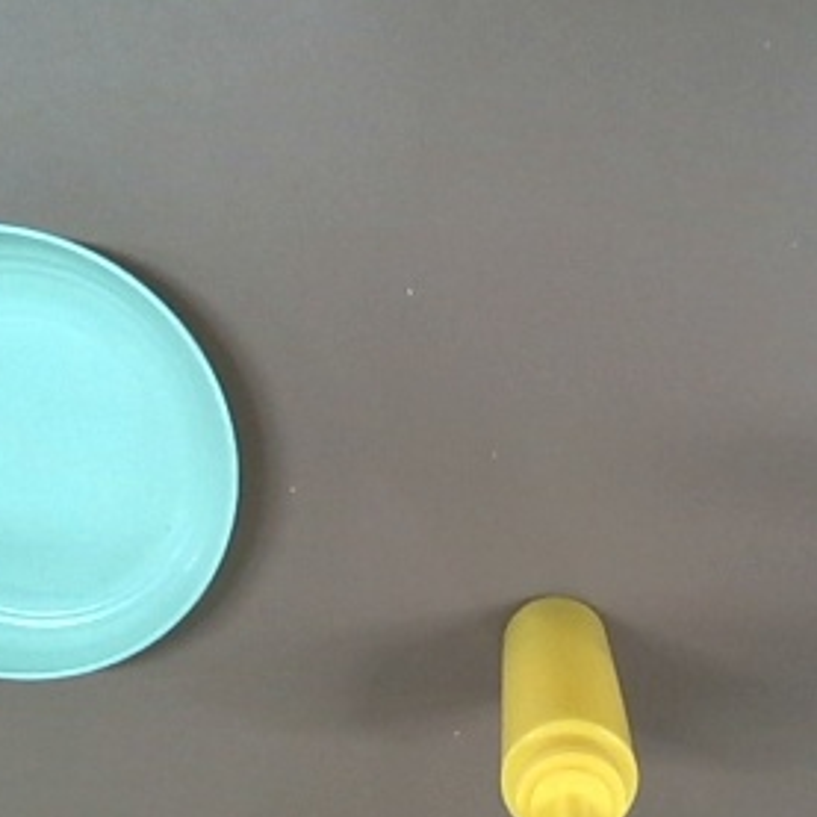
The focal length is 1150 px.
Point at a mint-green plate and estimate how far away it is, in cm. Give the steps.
Location: (1, 429)
Edges: (1, 225), (1, 676)
Apparent span = 676 - 225 = 451 px
True span ≈ 19.7 cm
Distance from the camera = focal length · true span / apparent span = 1150 · 19.7 / 451 = 50.2 cm
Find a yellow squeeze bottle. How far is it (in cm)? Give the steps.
Location: (570, 774)
Edges: (502, 788), (635, 788)
Apparent span = 635 - 502 = 133 px
True span ≈ 4.6 cm
Distance from the camera = focal length · true span / apparent span = 1150 · 4.6 / 133 = 39.8 cm
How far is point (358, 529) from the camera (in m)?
0.515
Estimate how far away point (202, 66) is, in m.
0.464
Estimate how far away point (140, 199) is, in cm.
47.7
